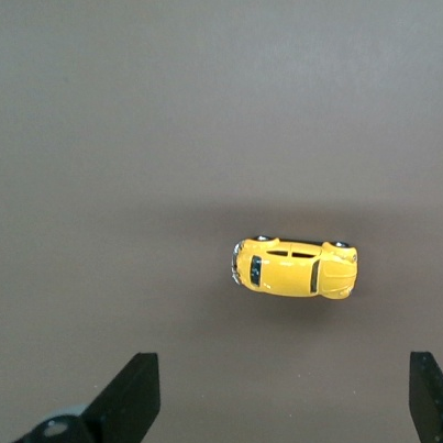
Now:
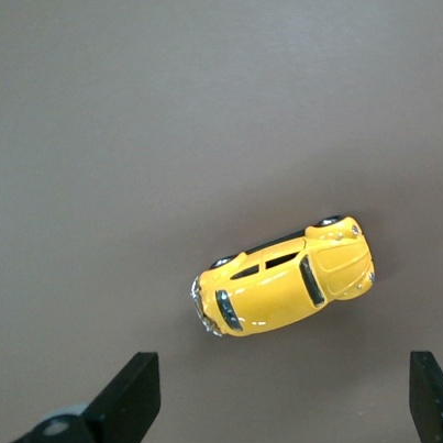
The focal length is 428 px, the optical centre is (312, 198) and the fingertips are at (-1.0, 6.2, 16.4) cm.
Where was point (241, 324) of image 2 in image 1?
[260, 282]
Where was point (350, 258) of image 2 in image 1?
[343, 274]
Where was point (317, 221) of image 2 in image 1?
[332, 241]
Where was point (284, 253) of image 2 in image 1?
[306, 252]
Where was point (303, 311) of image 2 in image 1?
[301, 292]
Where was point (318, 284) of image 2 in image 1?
[317, 280]
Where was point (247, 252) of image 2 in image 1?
[280, 239]
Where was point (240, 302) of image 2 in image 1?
[264, 269]
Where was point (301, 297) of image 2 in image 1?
[305, 283]
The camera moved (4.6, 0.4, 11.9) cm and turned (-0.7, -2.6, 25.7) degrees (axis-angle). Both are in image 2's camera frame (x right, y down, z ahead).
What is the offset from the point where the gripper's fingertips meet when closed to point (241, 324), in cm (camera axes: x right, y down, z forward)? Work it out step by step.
Same point in image 1: (260, 282)
Lens distortion: small
With the camera's turn undone = (260, 282) rotated by (0.7, 2.6, -25.7) degrees = (319, 286)
Shift in x = 319 − 241 = 78 px
Pixels from centre = 319 − 312 = 7 px
Depth = (focal length × move right − pixels from centre × move ahead) / shift = (428 × 4.6 − 7 × 11.9) / 78 = (1968.8 − 83.3) / 78 = 1885.5 / 78 = 24.2 cm
Right of the camera = (x − centre x) × depth / focal length = (241 − 312) × 24.2 / 428 = -4.0 cm
Down from the camera = (y − centre y) × depth / focal length = (324 − 198) × 24.2 / 428 = 7.1 cm
Offset = (right, down, depth) − fingertips = (-4.0, 7.1, 24.2) − (-1.0, 6.2, 16.4) = (-3.0, 0.9, 7.8) cm
Between the fingers? no
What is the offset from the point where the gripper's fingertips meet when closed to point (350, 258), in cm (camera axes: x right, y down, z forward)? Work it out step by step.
Same point in image 1: (343, 274)
Lens distortion: small
With the camera's turn undone = (343, 274) rotated by (0.7, 2.6, -25.7) degrees = (391, 244)
Shift in x = 391 − 350 = 41 px
Pixels from centre = 391 − 312 = 79 px
Depth = (focal length × move right − pixels from centre × move ahead) / shift = (428 × 4.6 − 79 × 11.9) / 41 = (1968.8 − 940.1) / 41 = 1028.7 / 41 = 25.1 cm
Right of the camera = (x − centre x) × depth / focal length = (350 − 312) × 25.1 / 428 = 2.2 cm
Down from the camera = (y − centre y) × depth / focal length = (258 − 198) × 25.1 / 428 = 3.5 cm
Offset = (right, down, depth) − fingertips = (2.2, 3.5, 25.1) − (-1.0, 6.2, 16.4) = (3.2, -2.7, 8.7) cm
Between the fingers? no
